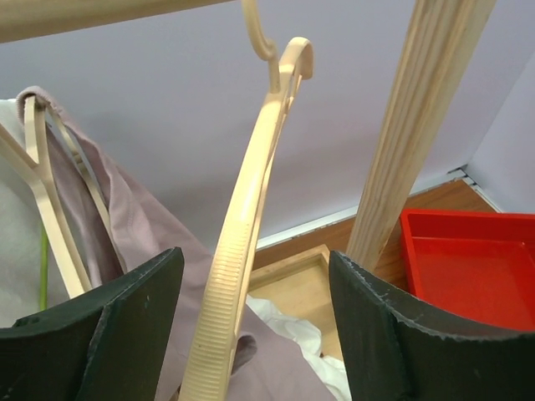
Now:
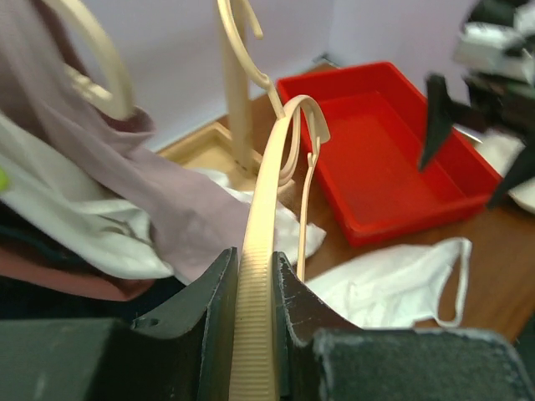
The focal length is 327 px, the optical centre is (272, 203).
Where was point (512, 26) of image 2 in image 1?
out of view
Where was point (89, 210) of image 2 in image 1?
out of view
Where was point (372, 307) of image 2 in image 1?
out of view
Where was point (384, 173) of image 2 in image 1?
hidden
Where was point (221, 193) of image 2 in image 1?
[309, 376]
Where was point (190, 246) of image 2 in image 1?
out of view
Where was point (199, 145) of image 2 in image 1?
[299, 265]
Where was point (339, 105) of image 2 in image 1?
[469, 249]
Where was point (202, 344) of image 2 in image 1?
on the gripper
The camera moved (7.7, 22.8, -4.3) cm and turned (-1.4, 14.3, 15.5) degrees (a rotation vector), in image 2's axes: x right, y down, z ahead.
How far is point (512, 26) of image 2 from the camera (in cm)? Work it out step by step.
Same point in image 1: out of view, so can't triangulate
Depth by eye ≈ 34.2 cm
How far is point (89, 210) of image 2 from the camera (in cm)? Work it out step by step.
Same point in image 1: out of view, so can't triangulate
Depth by eye ≈ 28.3 cm
